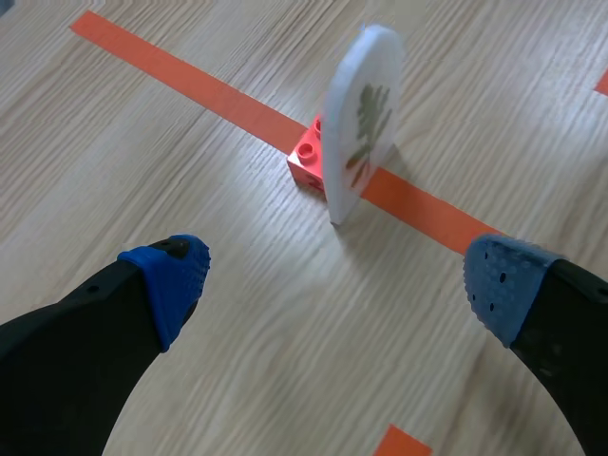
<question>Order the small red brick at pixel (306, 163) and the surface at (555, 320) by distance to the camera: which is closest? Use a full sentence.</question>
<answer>Of the surface at (555, 320) and the small red brick at pixel (306, 163), the one nearer the lens is the surface at (555, 320).</answer>
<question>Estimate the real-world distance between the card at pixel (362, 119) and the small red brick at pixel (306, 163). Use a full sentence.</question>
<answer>Taking depth into account, the card at pixel (362, 119) and the small red brick at pixel (306, 163) are 6.1 centimeters apart.</answer>
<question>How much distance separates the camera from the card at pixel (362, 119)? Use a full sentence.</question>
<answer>The card at pixel (362, 119) is at a depth of 13.4 centimeters.</answer>
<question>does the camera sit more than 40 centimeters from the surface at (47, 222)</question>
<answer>No.</answer>
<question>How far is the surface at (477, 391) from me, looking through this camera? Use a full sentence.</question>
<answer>The z-distance from the camera to the surface at (477, 391) is 16.6 centimeters.</answer>
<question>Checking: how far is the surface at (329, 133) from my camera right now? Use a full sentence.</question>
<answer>The estimated depth of the surface at (329, 133) from the camera is 12.4 centimeters.</answer>
